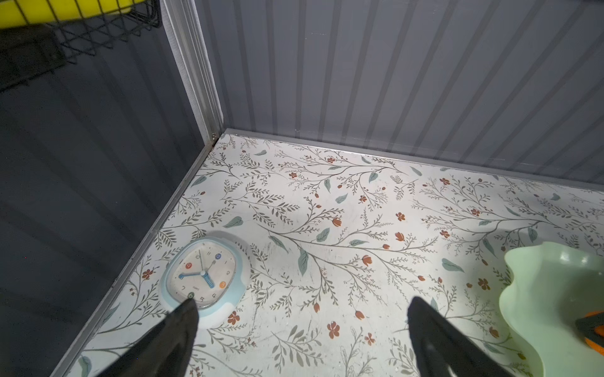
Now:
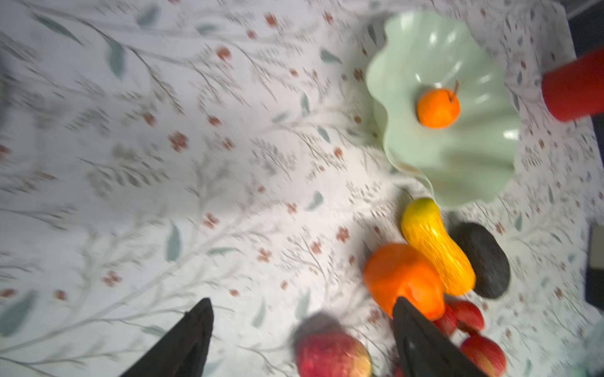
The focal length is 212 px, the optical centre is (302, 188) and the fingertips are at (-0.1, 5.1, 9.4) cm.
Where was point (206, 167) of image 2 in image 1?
[352, 358]
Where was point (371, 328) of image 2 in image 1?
out of view
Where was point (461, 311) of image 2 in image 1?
out of view
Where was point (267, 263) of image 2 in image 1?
out of view
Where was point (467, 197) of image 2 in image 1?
out of view
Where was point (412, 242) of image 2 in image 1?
out of view
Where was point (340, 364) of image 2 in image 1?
out of view
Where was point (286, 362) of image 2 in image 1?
out of view
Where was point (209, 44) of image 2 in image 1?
[358, 254]
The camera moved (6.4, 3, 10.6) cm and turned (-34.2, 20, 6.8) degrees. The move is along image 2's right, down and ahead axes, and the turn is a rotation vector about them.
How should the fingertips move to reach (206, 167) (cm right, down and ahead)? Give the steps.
Same point in image 1: (352, 358)
Lens distortion: small
With the camera's turn undone = (352, 358) rotated by (34.2, -20, -6.8) degrees = (281, 201)
Disparity in x = 281 - 206 = 75 px
Pixels from centre = 281 - 302 = -21 px
Depth = (focal length * move right - pixels from centre * move ahead) / disparity = (212 * 6.4 - (-21) * 10.6) / 75 = (1356.8 - (-222.6)) / 75 = 1579.4 / 75 = 21.1 cm
Right of the camera = (x - centre x) * depth / focal length = (206 - 302) * 21.1 / 212 = -9.6 cm
Down from the camera = (y - centre y) * depth / focal length = (167 - 188) * 21.1 / 212 = -2.1 cm
Offset = (right, down, depth) - fingertips = (-9.6, -2.1, 21.1) - (-0.1, 5.1, 9.4) = (-9.5, -7.2, 11.7) cm
Between the fingers? no
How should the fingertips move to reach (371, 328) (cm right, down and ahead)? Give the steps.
Same point in image 1: out of view, so can't triangulate
Depth by eye: about 24.7 cm
Right of the camera: about 8.1 cm
Down from the camera: about 15.3 cm
Offset = (right, down, depth) - fingertips = (8.1, 15.3, 24.7) - (-0.1, 5.1, 9.4) = (8.2, 10.2, 15.3) cm
Between the fingers? no
